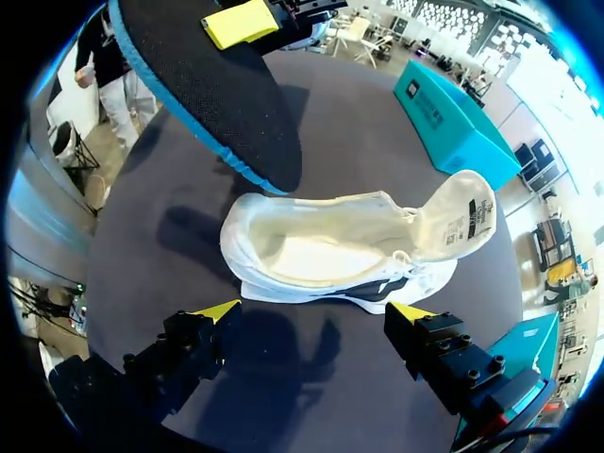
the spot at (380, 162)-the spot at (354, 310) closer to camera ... spot at (354, 310)
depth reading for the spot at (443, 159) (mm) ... 343
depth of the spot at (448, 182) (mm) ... 132
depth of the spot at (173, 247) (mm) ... 203
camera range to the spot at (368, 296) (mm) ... 190
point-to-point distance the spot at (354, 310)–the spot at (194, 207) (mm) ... 244
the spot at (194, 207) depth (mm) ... 229
